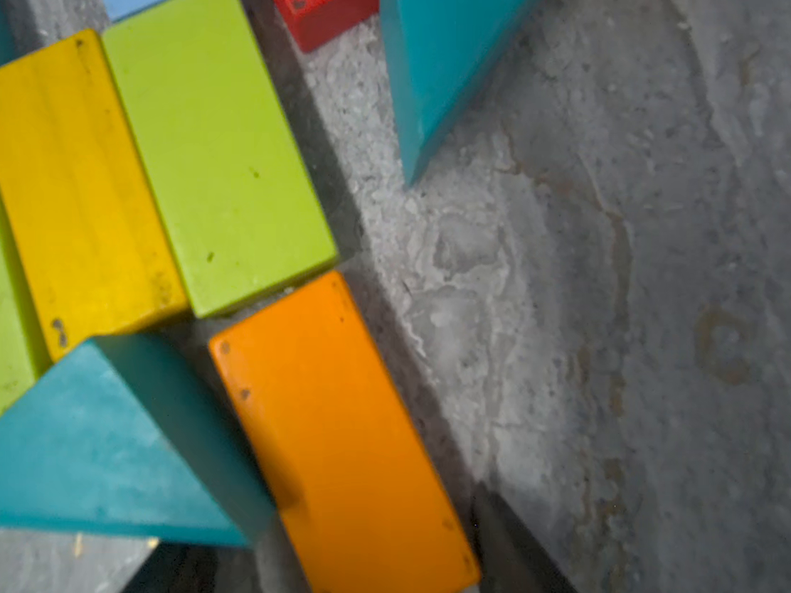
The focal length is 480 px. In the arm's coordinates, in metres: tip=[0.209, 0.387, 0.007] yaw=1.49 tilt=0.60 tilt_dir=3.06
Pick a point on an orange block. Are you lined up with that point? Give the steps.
Orange block: at (334, 450)
Spot straight below the gripper: (349, 525)
Gap right in the image ~ -0.003 m
Gap up in the image ~ 0.016 m
Image right, in the arm's axes = (cos(yaw), sin(yaw)) = (cos(1.49), sin(1.49)) = (0.081, 0.997)
Image up, in the arm's axes = (-sin(yaw), cos(yaw)) = (-0.997, 0.081)
Move = gap right * image right + gap up * image up = -0.003 * (0.081, 0.997) + 0.016 * (-0.997, 0.081) = (-0.016, -0.002) m
New position = tip + move = (0.209, 0.387) + (-0.016, -0.002) = (0.193, 0.385) m
Distance to move = sqrt((-0.016)**2 + (-0.002)**2) = 0.016 m
Lined up (within 0.02 m)? 0.016 < 0.02, so yes
